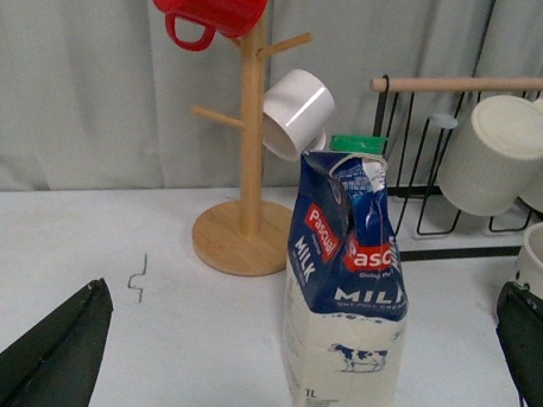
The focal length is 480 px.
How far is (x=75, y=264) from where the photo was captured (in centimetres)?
48.1

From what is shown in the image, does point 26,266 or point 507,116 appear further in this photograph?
point 26,266

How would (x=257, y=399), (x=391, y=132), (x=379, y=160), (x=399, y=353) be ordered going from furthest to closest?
1. (x=391, y=132)
2. (x=257, y=399)
3. (x=399, y=353)
4. (x=379, y=160)

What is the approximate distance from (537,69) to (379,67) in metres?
0.182

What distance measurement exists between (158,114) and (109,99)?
2.17 inches

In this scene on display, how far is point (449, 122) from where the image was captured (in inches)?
16.57

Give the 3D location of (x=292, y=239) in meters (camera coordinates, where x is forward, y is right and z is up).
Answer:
(0.337, 0.015, -0.025)

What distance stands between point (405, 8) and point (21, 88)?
41.4 centimetres

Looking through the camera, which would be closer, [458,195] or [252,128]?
[252,128]

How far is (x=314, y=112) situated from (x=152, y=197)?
0.797ft

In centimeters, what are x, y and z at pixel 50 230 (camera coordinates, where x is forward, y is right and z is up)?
(52.4, -24.9, -3.1)

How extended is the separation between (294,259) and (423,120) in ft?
1.014

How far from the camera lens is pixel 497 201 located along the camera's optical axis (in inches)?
18.22

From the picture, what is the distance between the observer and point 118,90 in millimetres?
503

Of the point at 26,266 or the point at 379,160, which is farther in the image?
the point at 26,266

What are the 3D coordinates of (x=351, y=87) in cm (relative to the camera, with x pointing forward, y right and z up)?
(52.9, 8.9, 13.0)

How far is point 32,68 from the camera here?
476 mm

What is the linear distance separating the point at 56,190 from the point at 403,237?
42.5 centimetres

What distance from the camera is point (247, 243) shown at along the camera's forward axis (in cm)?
50.0

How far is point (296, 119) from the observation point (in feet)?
1.475

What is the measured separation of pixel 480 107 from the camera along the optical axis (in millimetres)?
437

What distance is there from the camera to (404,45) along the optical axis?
20.26 inches

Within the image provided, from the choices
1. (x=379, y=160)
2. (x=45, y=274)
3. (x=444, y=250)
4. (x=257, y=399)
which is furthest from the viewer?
(x=444, y=250)
